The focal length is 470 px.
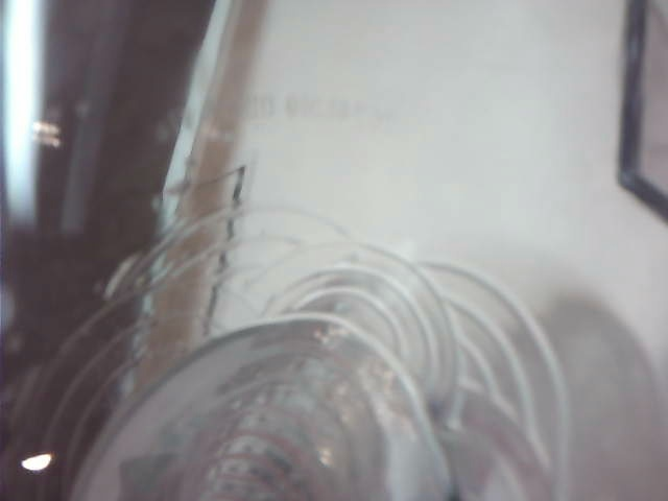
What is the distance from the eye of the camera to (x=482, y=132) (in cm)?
21.6

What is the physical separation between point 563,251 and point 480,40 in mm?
122

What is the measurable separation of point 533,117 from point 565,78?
1.8 centimetres

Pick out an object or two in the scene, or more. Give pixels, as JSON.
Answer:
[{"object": "blurred clear bottle", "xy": [314, 397]}]

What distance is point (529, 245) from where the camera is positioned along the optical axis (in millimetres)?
181

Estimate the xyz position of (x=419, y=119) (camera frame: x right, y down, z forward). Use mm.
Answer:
(40, -70, 252)

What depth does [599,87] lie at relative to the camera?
178 mm

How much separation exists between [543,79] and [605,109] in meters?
0.034

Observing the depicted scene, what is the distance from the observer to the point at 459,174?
0.219 metres

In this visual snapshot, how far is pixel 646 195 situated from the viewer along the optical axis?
6.09 inches

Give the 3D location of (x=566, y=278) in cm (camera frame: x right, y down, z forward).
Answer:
(7.8, 0.9, 16.7)

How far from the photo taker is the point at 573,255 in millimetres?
167

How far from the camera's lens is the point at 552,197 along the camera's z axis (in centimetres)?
18.0

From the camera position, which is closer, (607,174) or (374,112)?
(607,174)

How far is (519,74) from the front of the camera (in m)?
0.209

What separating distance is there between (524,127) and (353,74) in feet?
0.497

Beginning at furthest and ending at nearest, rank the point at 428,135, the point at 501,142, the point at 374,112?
1. the point at 374,112
2. the point at 428,135
3. the point at 501,142

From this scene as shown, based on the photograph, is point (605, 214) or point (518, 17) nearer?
point (605, 214)
